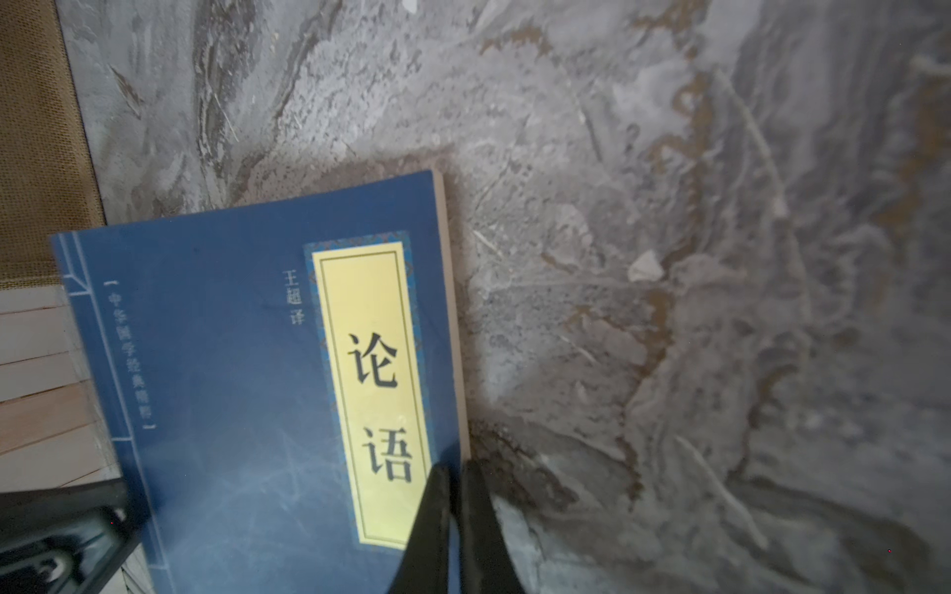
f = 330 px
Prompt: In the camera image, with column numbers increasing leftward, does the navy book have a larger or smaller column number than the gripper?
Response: larger

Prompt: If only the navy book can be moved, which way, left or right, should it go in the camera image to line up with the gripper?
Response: right

